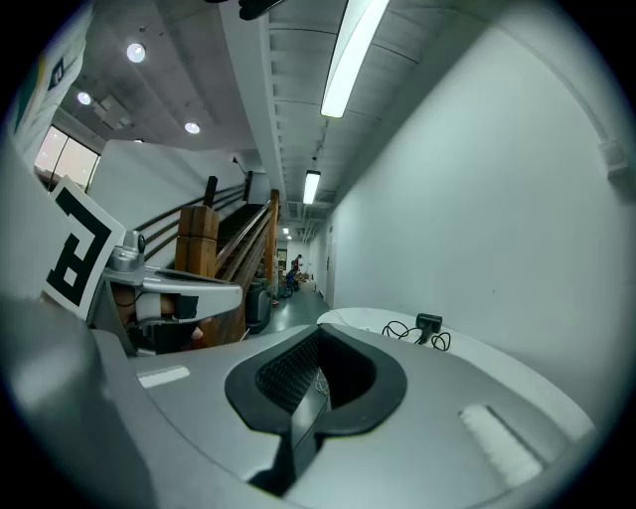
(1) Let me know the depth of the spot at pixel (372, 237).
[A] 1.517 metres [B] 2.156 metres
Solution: [A]
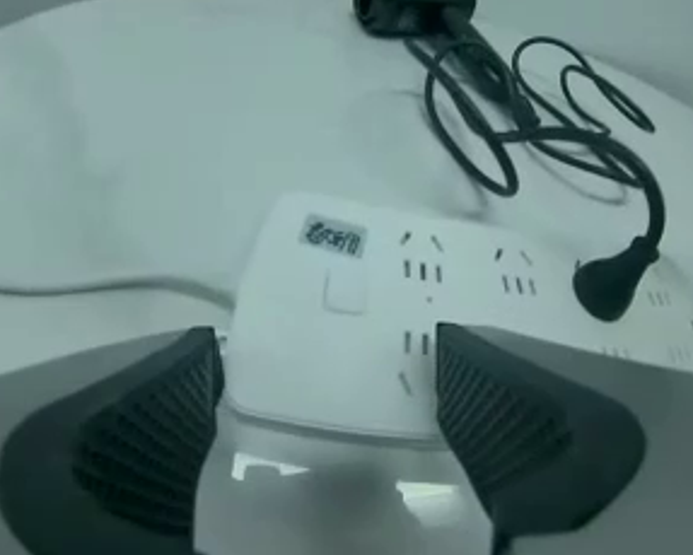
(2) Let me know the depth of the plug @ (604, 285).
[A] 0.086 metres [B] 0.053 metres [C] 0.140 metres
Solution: [C]
